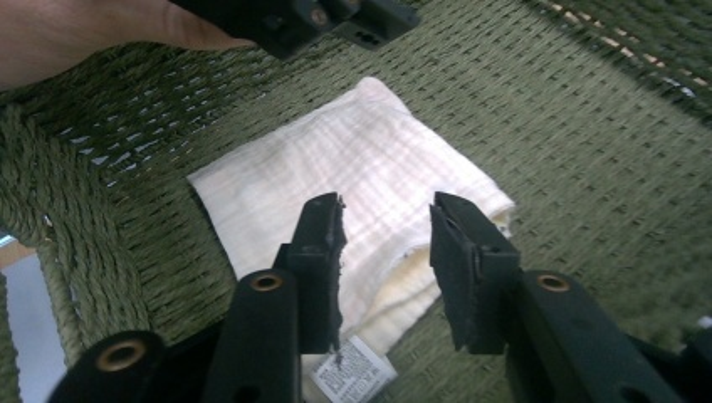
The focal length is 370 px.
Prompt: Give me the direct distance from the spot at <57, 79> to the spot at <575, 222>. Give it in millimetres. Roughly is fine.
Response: 299 millimeters

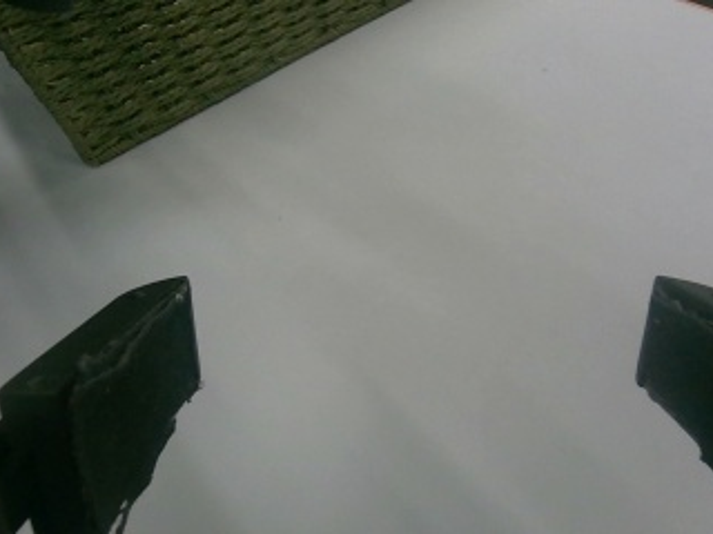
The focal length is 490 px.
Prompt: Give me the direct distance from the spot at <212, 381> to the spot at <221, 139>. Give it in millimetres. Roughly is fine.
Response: 164 millimeters

